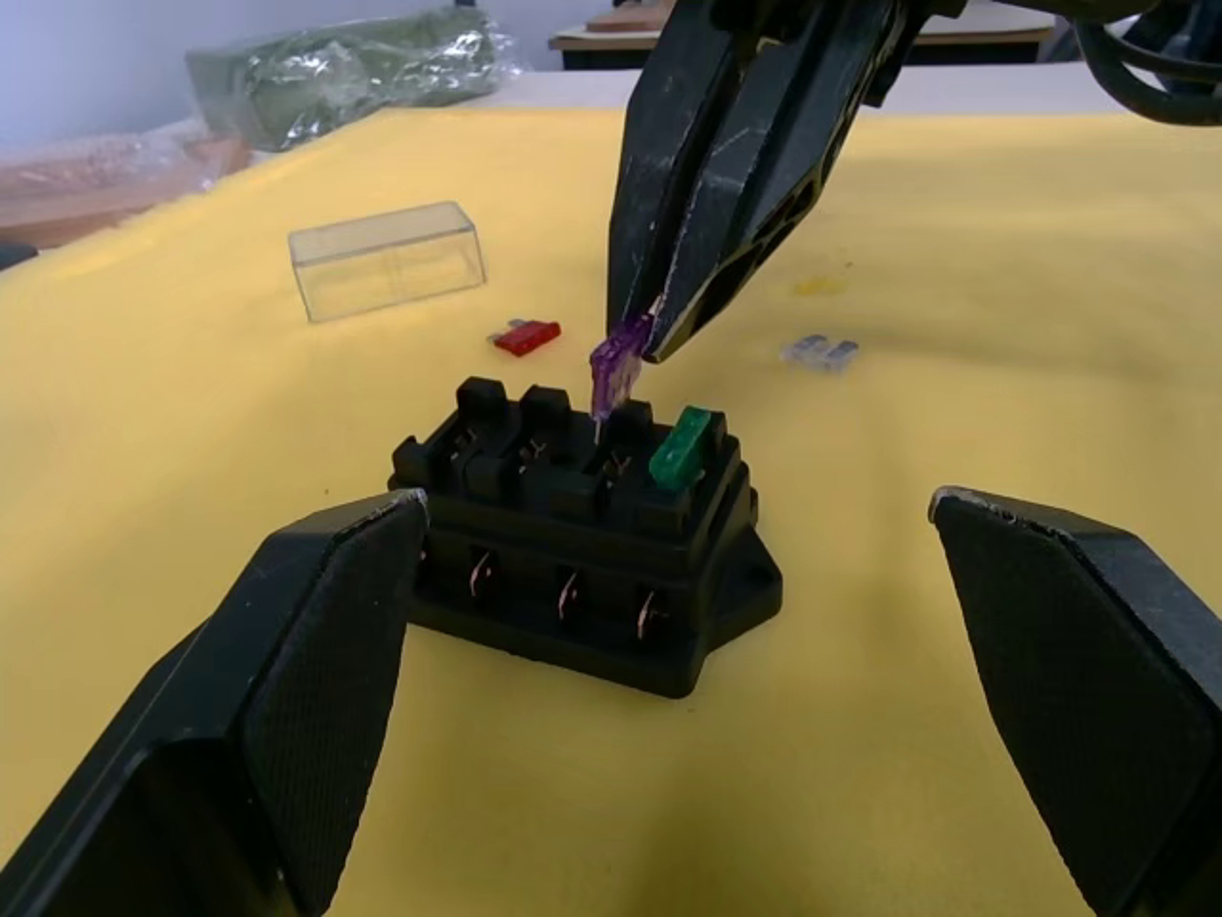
- deeper object, the fuse box vs the red fuse @ 526,339: red fuse
- farther one between the purple fuse @ 615,369 and the pale grey fuse @ 820,348: pale grey fuse
- length of the purple fuse @ 615,369 (centimeters): 1.9
